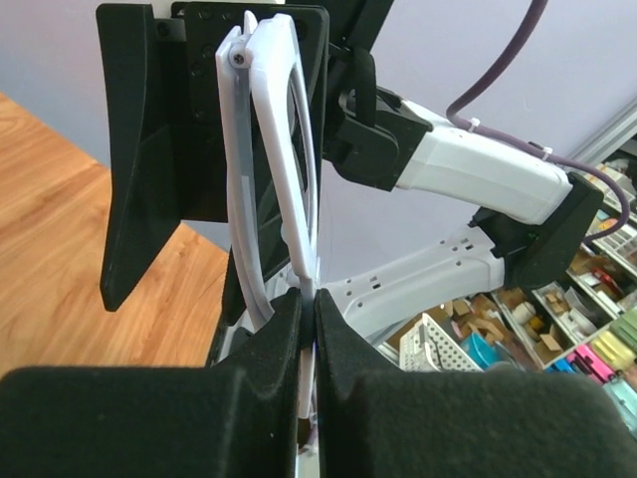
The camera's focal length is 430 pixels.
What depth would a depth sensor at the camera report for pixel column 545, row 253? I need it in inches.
16.1 inches
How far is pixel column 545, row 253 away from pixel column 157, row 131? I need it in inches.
14.5 inches
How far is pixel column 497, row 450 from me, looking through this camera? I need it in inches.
1.2 inches
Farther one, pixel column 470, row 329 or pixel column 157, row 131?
pixel column 470, row 329
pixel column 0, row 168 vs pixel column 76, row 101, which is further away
pixel column 76, row 101
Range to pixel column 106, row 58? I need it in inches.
6.8 inches
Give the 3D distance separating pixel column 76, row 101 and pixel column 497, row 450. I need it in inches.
29.9 inches
